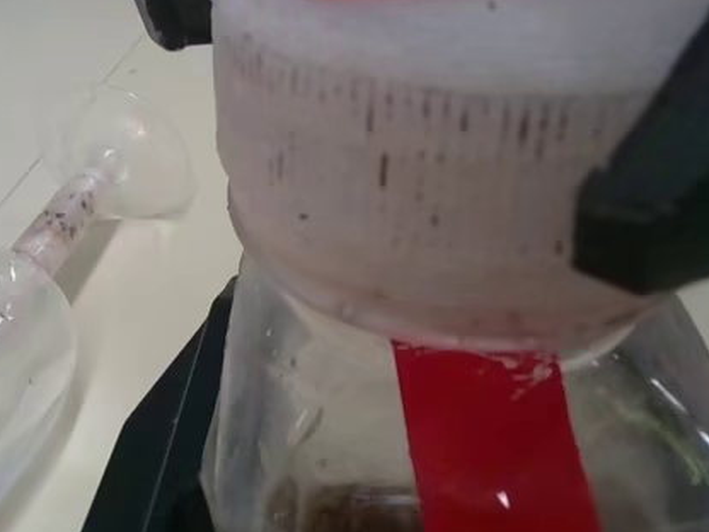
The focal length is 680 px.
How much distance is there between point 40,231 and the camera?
0.292 metres

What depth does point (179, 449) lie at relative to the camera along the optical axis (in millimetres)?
66

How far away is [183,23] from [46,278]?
0.229m

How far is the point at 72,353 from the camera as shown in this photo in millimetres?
256

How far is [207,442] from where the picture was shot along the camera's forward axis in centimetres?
6.6

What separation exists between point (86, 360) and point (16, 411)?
0.099 ft

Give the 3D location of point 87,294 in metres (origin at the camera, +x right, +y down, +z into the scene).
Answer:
(-0.113, 0.012, 0.293)

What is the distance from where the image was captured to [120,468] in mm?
65

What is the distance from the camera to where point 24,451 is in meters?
0.231

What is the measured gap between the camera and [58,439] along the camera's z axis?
0.774ft

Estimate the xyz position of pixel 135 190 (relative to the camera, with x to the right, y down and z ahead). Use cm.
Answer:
(-11.1, -3.9, 34.7)

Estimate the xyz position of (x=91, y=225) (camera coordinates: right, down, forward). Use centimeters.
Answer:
(-12.4, -1.9, 32.4)

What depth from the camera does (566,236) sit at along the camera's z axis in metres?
0.063

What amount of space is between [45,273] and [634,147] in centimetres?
26.1

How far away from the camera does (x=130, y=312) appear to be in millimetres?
283
